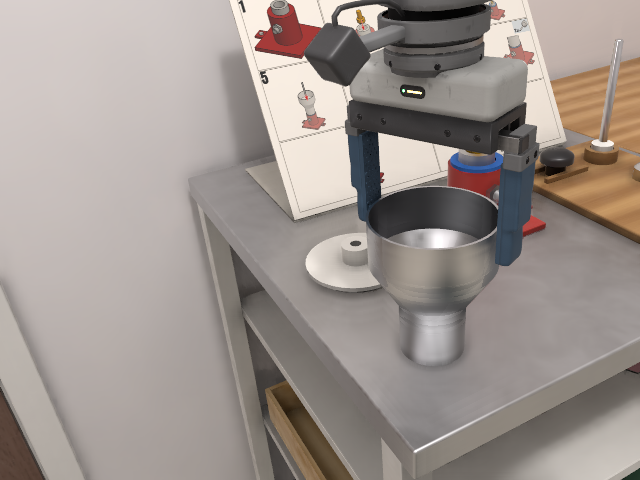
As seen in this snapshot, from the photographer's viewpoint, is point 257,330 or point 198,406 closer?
point 257,330

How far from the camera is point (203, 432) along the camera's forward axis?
43.78 inches

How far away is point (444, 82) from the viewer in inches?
14.16

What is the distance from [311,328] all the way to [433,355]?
0.118 metres

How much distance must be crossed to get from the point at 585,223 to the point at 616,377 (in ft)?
0.787

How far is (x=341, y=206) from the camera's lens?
2.392 ft

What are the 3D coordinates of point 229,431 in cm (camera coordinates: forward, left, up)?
(114.1, 17.4, -36.9)

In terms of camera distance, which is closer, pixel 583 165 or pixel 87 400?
pixel 583 165

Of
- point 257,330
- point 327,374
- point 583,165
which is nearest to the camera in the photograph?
point 583,165

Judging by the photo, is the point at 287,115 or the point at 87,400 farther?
the point at 87,400

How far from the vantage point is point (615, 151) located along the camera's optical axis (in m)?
0.743

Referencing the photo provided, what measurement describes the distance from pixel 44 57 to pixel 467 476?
27.79 inches

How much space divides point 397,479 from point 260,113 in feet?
1.942

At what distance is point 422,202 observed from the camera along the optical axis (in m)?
0.491

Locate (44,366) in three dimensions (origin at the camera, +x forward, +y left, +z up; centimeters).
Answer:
(90.8, 42.2, -19.4)

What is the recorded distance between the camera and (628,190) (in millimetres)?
685

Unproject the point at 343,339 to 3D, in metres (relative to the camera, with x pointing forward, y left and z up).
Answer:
(0.520, -0.021, -0.087)

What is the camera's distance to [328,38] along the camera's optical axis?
1.043 ft

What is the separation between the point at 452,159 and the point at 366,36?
325mm

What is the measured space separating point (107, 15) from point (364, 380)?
568 mm

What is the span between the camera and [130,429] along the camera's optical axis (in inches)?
40.64

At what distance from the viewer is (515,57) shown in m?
0.824

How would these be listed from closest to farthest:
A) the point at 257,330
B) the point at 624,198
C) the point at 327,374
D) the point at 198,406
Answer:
the point at 624,198
the point at 327,374
the point at 257,330
the point at 198,406
